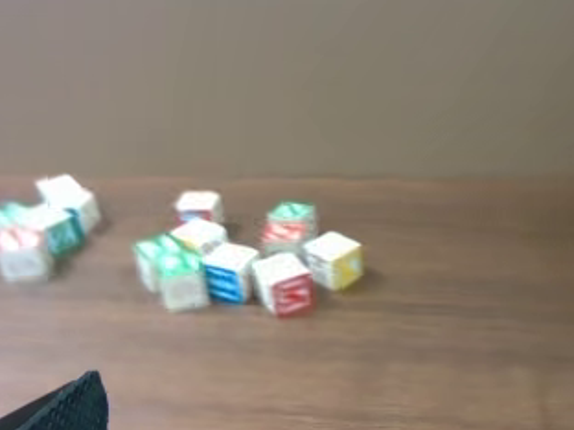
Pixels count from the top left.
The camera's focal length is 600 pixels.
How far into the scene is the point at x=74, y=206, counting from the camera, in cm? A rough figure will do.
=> 56 cm
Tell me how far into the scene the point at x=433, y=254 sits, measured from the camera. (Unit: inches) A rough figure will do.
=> 19 in
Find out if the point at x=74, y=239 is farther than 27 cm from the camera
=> yes
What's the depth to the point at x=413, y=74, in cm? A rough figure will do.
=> 58 cm
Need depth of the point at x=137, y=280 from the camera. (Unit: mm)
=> 499 mm
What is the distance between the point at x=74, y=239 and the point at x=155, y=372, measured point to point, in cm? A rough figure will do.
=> 20 cm
